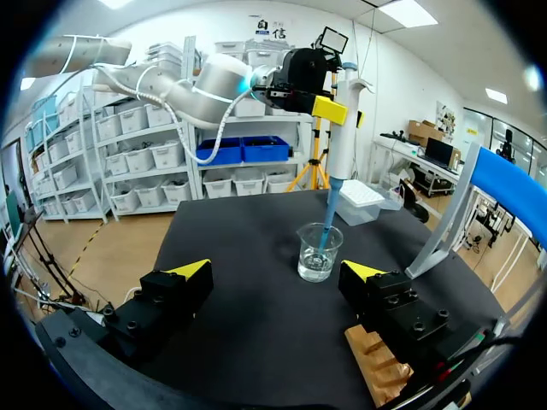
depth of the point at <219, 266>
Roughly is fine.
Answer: approx. 30 cm
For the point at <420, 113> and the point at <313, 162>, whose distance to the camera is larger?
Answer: the point at <420, 113>
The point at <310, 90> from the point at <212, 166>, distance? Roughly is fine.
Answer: approx. 147 cm
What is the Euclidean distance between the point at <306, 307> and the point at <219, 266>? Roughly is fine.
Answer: approx. 17 cm
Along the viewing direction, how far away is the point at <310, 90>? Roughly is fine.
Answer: approx. 24 cm
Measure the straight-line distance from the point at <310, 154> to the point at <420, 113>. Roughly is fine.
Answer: approx. 272 cm
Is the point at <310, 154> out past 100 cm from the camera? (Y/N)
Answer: Y
